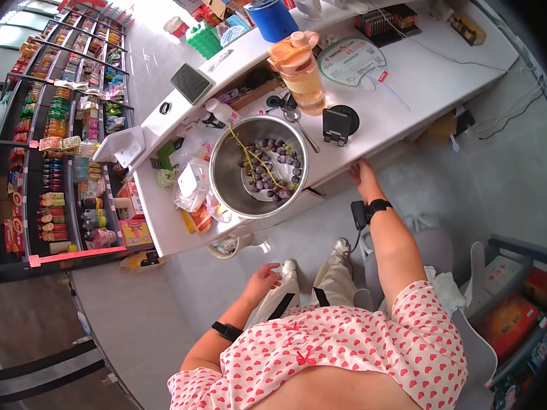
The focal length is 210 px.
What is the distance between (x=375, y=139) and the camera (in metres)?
0.492

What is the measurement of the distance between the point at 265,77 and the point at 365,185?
416mm

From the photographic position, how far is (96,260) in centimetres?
114.3

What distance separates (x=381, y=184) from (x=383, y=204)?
0.834 m

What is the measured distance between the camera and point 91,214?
1084 mm

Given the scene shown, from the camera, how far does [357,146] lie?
0.501 meters

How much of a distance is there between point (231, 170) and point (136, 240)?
4.236ft

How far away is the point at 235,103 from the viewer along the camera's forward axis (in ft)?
1.792

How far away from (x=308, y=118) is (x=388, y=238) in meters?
0.367

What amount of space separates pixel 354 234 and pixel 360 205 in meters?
0.772

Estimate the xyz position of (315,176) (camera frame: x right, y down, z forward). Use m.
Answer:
(0.110, -0.074, 0.541)

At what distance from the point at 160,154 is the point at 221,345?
63.6 cm

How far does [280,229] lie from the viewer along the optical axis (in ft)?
4.362

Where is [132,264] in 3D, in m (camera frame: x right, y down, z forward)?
(-1.077, 0.450, 1.305)

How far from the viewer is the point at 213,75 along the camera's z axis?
1.427 ft

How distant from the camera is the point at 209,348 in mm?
335

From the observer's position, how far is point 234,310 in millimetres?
426

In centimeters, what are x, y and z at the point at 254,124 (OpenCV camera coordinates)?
(-5.2, -22.9, 56.2)
